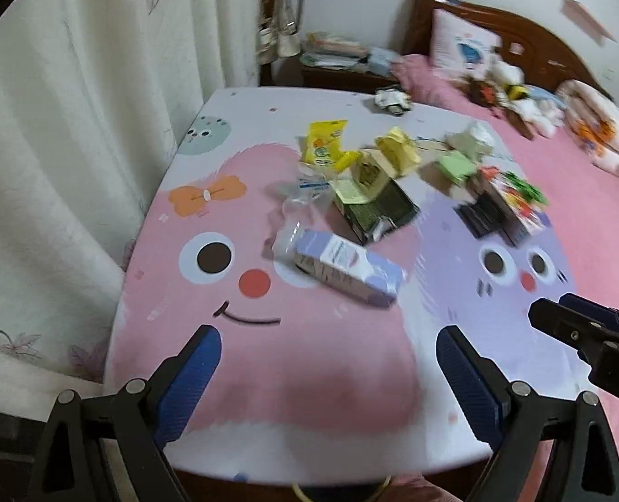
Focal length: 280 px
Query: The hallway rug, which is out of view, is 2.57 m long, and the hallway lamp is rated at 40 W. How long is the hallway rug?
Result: 2.57 m
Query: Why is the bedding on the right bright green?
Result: The bedding on the right is pink, not bright green.
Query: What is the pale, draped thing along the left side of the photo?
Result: A curtain
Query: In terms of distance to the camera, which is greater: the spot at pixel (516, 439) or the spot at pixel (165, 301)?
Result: I think the spot at pixel (165, 301).
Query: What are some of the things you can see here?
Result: A table with a cartoon-patterned top, a purple and white box, crumpled wrappers, a pale curtain, a bed with pink bedding and black gripper parts.
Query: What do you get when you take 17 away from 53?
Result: Taking 17 away from 53 leaves 36.
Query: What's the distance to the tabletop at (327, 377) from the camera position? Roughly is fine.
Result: The camera is 24 centimetres from the tabletop at (327, 377).
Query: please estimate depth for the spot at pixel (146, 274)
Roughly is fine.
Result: I'd say 29 centimetres.
